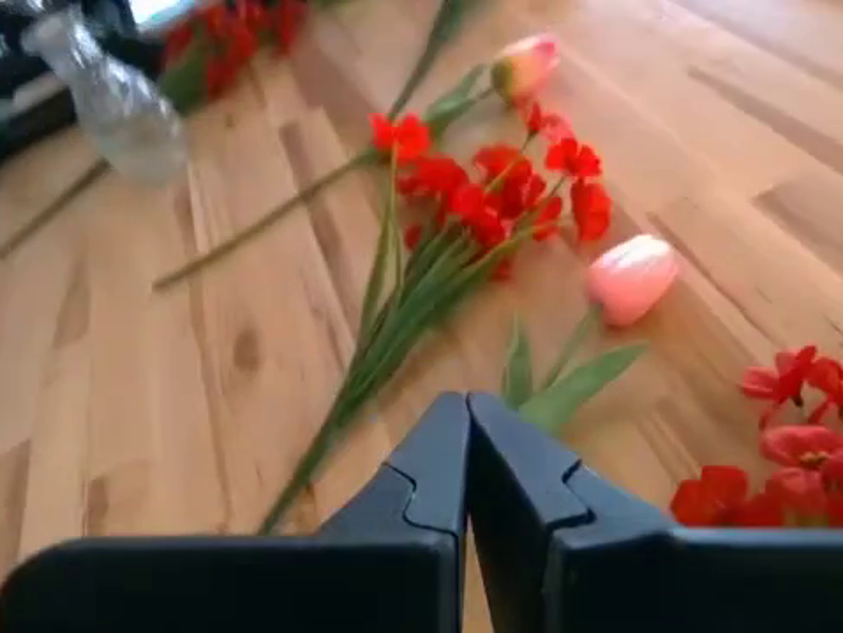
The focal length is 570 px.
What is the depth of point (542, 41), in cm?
38.1
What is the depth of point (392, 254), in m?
0.357
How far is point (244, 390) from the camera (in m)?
0.332
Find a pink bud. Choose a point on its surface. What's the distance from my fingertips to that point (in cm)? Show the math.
Where the fingertips would meet: at (472, 413), depth ≈ 10.9 cm
Pink bud: at (630, 279), depth ≈ 26.7 cm
Ahead = object depth - fingertip depth = 26.7 - 10.9 = 15.8 cm
Right of the fingertips ≈ 8.9 cm
Down from the fingertips ≈ -3.6 cm
Total distance = √(ahead² + right² + down²) = √(15.8² + 8.9² + (-3.6)²) = 18.5 cm
